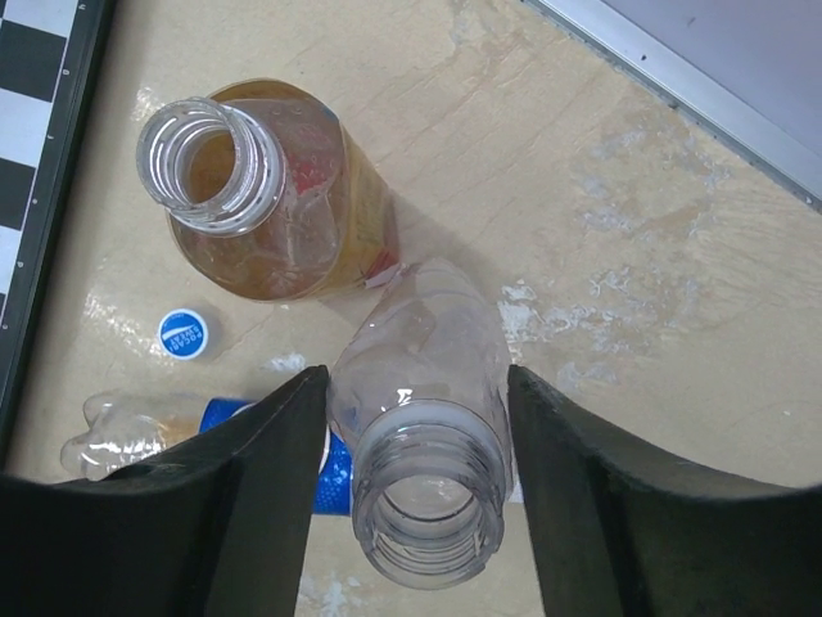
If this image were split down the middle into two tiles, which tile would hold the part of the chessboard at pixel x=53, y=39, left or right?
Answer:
left
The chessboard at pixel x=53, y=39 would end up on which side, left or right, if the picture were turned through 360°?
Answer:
left
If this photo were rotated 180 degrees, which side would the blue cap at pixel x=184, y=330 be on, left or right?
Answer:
right
